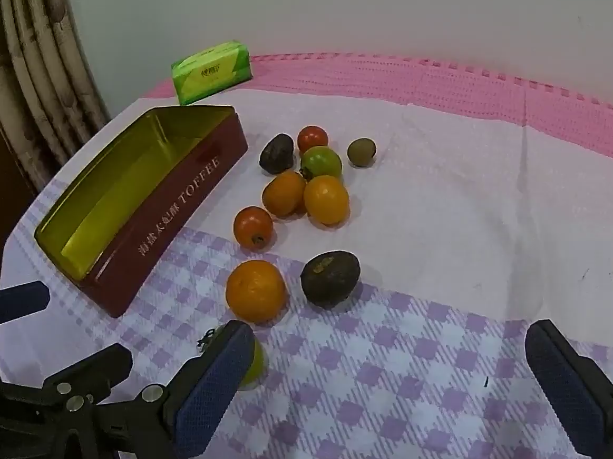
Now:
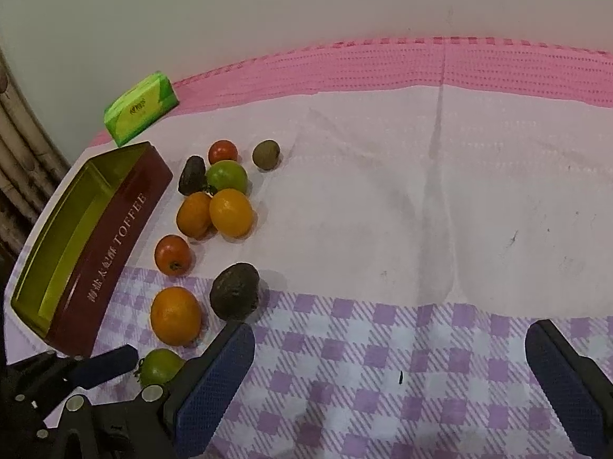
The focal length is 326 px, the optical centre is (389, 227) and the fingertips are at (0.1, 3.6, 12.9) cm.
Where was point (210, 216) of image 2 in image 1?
[304, 198]
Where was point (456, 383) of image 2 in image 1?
[540, 390]
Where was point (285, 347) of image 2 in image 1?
[377, 340]
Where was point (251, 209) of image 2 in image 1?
[347, 201]
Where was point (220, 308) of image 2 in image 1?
[318, 291]
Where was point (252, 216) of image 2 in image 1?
[347, 208]
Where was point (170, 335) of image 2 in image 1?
[250, 310]
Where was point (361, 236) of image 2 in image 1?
[457, 248]
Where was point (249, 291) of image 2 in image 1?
[352, 280]
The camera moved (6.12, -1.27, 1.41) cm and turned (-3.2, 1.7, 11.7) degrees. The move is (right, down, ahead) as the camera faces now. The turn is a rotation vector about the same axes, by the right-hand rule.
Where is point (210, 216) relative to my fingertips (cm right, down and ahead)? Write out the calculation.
In image 1: (304, 198)
Lens distortion: too large to triangulate
Depth ≈ 22.1 cm
Right of the camera ≈ -13.6 cm
Down from the camera ≈ -0.9 cm
Offset = (right, down, depth) - fingertips = (-13.6, -0.9, 22.1) - (0.1, 3.6, 12.9) = (-13.7, -4.5, 9.2) cm
Would closing now pinch that exact spot? no
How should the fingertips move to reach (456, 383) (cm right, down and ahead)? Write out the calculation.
In image 1: (540, 390)
Lens distortion: too large to triangulate
Depth ≈ 14.4 cm
Right of the camera ≈ 3.3 cm
Down from the camera ≈ 7.7 cm
Offset = (right, down, depth) - fingertips = (3.3, 7.7, 14.4) - (0.1, 3.6, 12.9) = (3.2, 4.1, 1.5) cm
Would closing now pinch that exact spot? no
